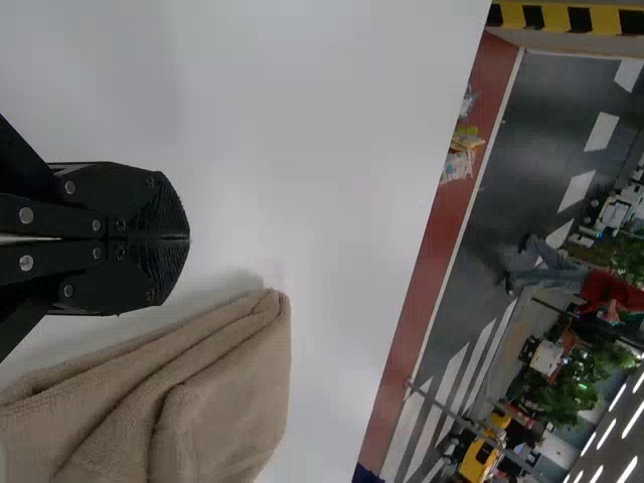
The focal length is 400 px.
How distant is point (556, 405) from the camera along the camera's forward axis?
936.0cm

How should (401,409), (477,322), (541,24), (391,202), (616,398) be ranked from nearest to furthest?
(391,202) < (541,24) < (401,409) < (477,322) < (616,398)

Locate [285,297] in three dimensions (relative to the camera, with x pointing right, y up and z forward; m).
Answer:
(-0.034, -0.056, 0.370)

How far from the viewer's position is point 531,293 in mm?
6509

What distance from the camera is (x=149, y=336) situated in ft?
0.953

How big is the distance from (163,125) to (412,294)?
275.8cm

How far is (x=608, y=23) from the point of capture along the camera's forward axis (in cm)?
158.9

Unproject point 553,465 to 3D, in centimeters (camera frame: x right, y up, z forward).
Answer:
(571.2, -560.2, 960.0)

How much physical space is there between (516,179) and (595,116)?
2.562 m

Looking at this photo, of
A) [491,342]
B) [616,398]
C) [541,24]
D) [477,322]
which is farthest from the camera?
[616,398]

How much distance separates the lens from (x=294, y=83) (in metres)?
0.293

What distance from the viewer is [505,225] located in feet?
13.131

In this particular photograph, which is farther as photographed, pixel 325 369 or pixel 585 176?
pixel 585 176

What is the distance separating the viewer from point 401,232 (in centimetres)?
51.3

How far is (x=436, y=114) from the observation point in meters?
0.458

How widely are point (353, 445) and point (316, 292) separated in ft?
1.390

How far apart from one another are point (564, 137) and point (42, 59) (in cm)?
512.0

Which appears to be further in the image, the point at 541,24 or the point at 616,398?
the point at 616,398

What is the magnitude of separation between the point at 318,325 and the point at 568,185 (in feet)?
20.757

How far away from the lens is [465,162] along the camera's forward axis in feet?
6.369

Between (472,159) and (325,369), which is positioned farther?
(472,159)

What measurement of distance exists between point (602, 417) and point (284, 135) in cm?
1245.0

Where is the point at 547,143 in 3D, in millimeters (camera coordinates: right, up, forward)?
(2290, 953, 3961)
